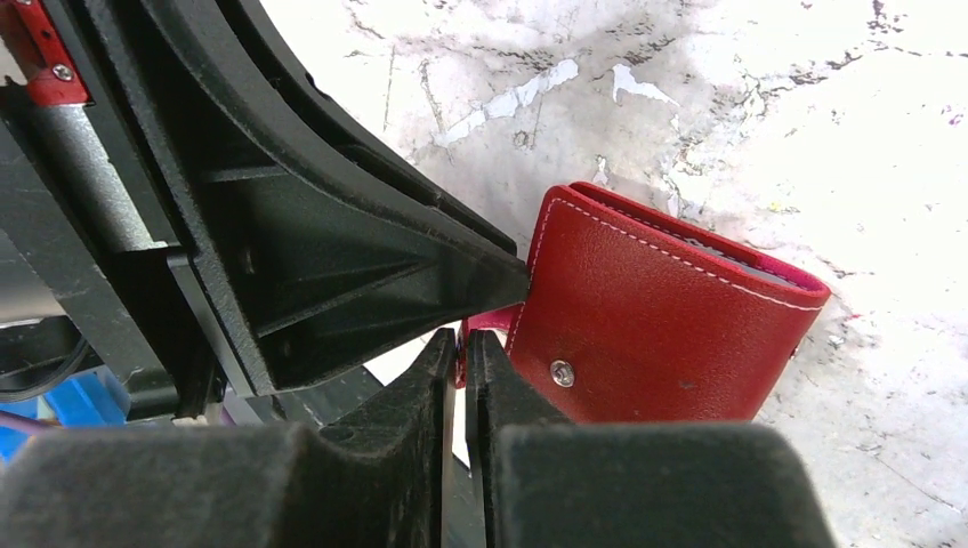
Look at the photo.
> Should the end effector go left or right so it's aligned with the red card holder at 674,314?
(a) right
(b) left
a
